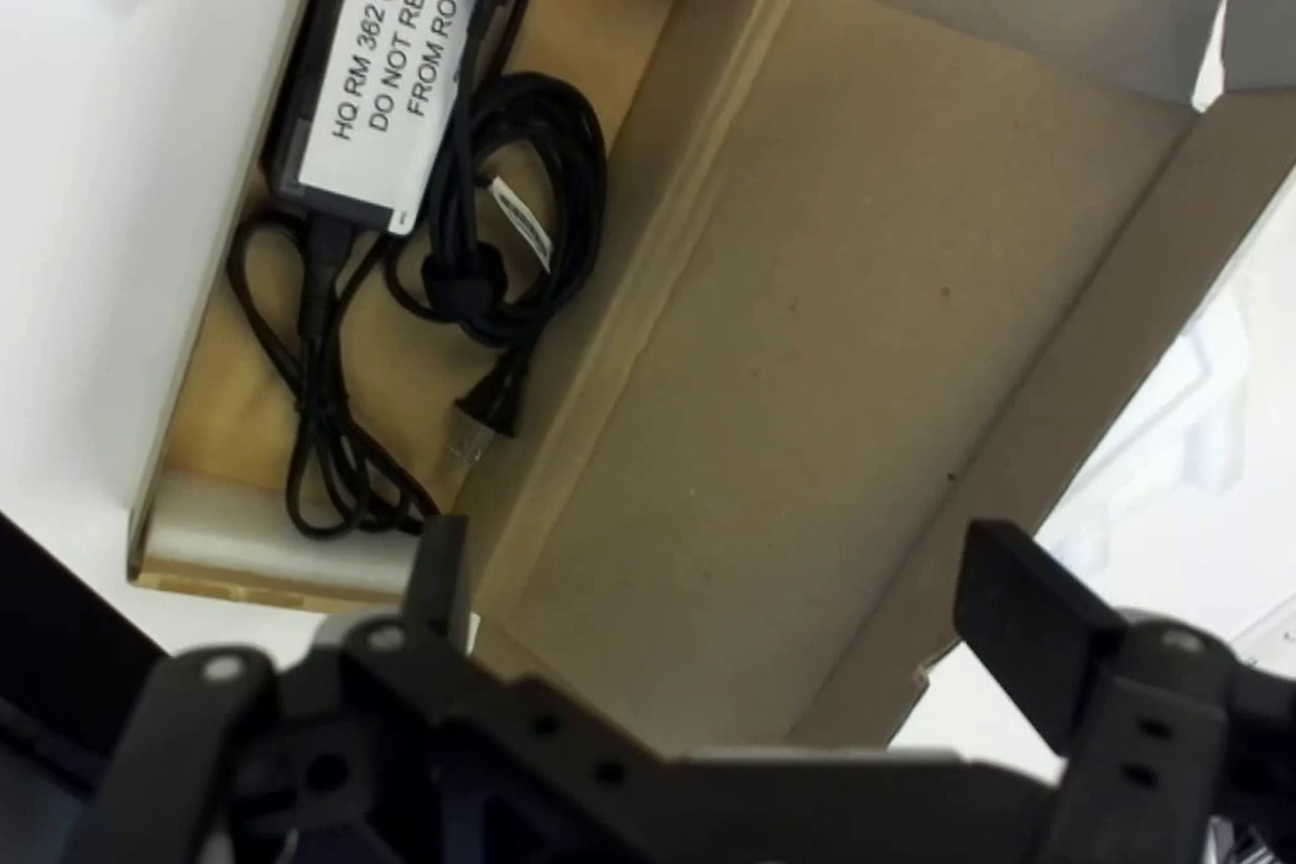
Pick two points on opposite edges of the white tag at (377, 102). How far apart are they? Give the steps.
Actual size ≈ 3.5 cm
Edge pixels: (321, 88), (449, 120)
Apparent size = √((449 − 321)² + (120 − 88)²) = 132 px
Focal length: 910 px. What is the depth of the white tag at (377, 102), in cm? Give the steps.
Distance = focal length × actual size / apparent size = 910 × 3.5 / 132 = 24.1 cm
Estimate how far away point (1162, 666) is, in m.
0.109
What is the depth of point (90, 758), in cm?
73.5
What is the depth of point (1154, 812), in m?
0.079
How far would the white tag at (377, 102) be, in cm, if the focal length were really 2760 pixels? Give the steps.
Distance = focal length × actual size / apparent size = 2760 × 3.5 / 132 = 73.2 cm
